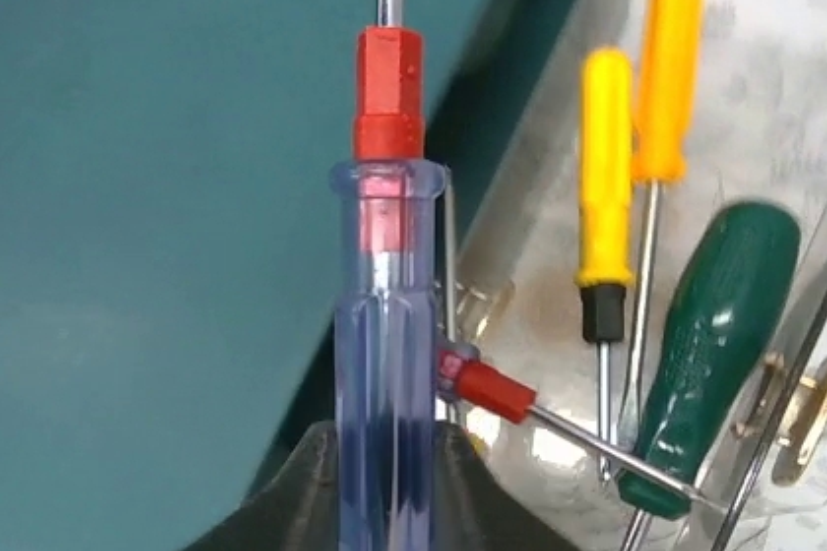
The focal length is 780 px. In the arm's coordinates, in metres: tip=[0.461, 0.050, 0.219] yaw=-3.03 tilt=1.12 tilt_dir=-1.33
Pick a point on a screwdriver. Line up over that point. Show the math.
Screwdriver: pixel (386, 306)
Where the gripper would land: (391, 442)
Offset right in the image ~ 0.007 m
Offset up in the image ~ 0.019 m
Image right, in the arm's axes = (cos(yaw), sin(yaw)) = (cos(-3.03), sin(-3.03)) = (-0.994, -0.111)
Image up, in the arm's axes = (-sin(yaw), cos(yaw)) = (0.111, -0.994)
Move = offset right * image right + offset up * image up = 0.007 * (-0.994, -0.111) + 0.019 * (0.111, -0.994) = (-0.005, -0.020) m
Target = tip + move = (0.461, 0.050) + (-0.005, -0.020) = (0.456, 0.030) m
Length of the move = sqrt((-0.005)**2 + (-0.020)**2) = 0.021 m
Lined up to begin with (within 0.02 m)? 0.021 >= 0.02, so no
